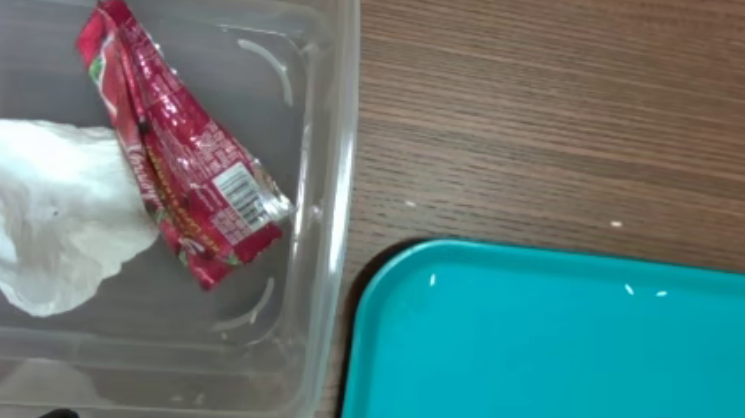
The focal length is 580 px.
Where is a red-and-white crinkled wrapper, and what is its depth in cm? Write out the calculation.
Position in the image: (218, 209)
Edge pixels: (79, 37), (256, 255)
Size in pixels = √((256 - 79)² + (255 - 37)²) = 281 px
Real size ≈ 13.3 cm
Depth = focal length · real size / size in pixels = 580 · 13.3 / 281 = 27.5 cm
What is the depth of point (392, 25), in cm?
30.4
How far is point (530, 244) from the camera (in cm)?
32.0
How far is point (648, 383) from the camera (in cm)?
33.0
